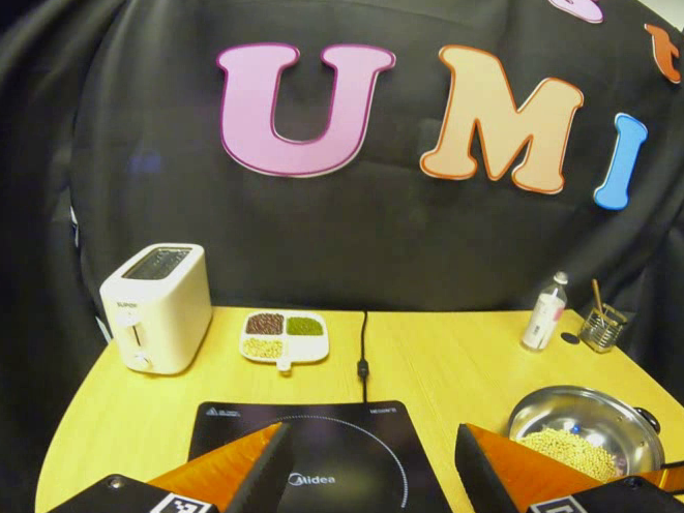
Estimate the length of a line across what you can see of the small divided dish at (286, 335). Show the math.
Real size ≈ 15.5 cm
Edge pixels: (240, 339), (328, 342)
Size in pixels = √((328 - 240)² + (342 - 339)²) = 88 px
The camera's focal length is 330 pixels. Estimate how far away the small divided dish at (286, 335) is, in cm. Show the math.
Depth = focal length · real size / size in pixels = 330 · 15.5 / 88 = 58.1 cm
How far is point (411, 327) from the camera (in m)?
0.70
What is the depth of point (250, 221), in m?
0.59
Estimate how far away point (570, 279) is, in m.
0.77
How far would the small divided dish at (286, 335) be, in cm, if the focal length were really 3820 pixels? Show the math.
Depth = focal length · real size / size in pixels = 3820 · 15.5 / 88 = 672.8 cm
